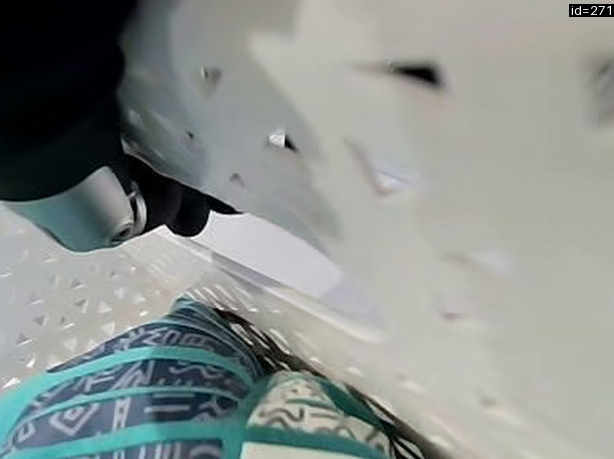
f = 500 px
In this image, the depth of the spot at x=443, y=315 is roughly three inches.
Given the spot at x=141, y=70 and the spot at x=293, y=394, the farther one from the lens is the spot at x=293, y=394.
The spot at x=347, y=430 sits four inches from the camera.
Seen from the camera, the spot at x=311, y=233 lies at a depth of three inches.
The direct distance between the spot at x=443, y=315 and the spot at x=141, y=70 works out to two inches.
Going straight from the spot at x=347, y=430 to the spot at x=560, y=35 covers three inches.
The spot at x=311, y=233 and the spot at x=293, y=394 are two inches apart.
